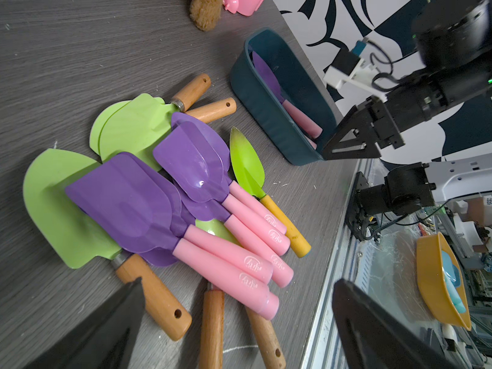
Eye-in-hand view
What's the approach-axis offset to the yellow handle near (299, 245) from the fingertips (mm)? Roughly is fine. Just the number. 162
Should the hand be moved left or right to match up with the dark blue storage box near (252, 91)? right
State the up/down offset of the dark blue storage box near (252, 91) from the gripper's pointing line in the gripper's frame. Answer in mm. Roughly is fine. 53 up
What's the left-right separation from the fingertips to the yellow handle near (299, 245) (mm)? Roughly is fine. 95 to the right
How much farther forward along the tool axis is the dark blue storage box near (252, 91) than the fingertips (mm)? Roughly is fine. Just the number. 298
